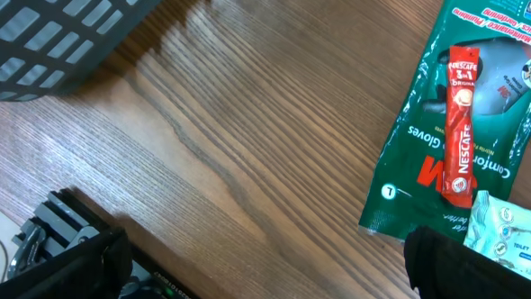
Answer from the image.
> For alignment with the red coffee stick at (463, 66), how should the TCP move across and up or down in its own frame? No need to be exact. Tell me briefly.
Move 185mm to the right and 12mm up.
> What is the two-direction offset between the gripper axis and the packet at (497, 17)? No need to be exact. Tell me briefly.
Move 223mm to the right and 54mm up.
